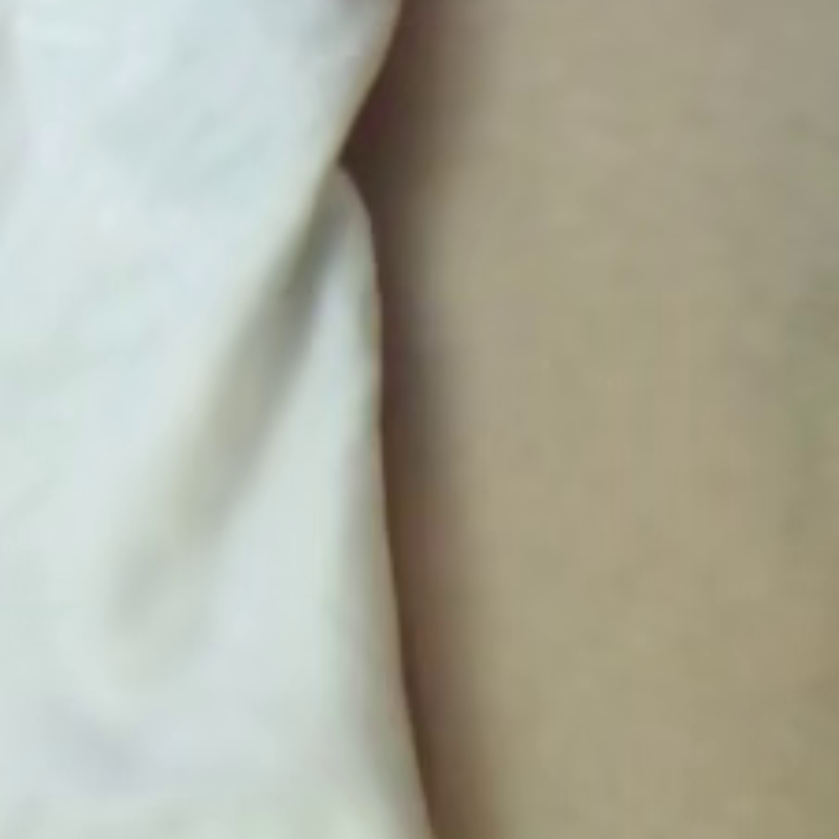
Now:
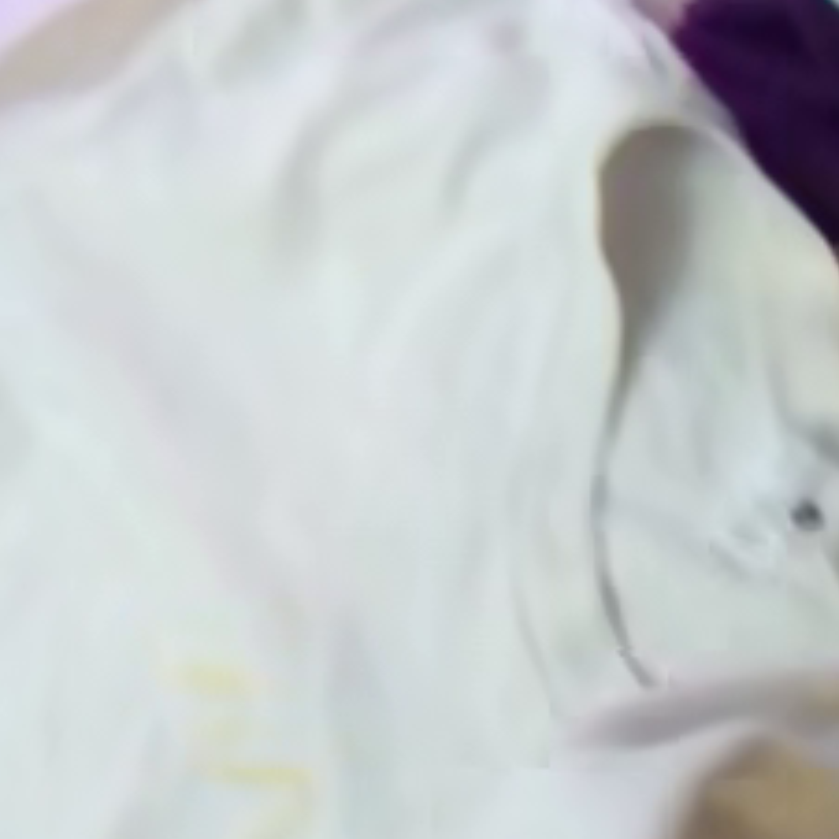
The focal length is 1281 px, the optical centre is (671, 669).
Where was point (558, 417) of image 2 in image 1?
out of view
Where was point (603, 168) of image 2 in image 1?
out of view
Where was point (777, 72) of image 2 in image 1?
out of view
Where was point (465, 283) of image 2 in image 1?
out of view
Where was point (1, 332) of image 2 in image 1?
out of view
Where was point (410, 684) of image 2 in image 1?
out of view
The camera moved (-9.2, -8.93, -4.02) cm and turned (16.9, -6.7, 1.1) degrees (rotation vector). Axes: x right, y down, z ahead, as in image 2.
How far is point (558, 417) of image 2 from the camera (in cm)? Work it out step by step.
Match in image 1: out of view, so can't triangulate
Depth: about 27.5 cm
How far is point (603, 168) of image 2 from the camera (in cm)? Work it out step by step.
Match in image 1: out of view, so can't triangulate
Depth: about 27.1 cm
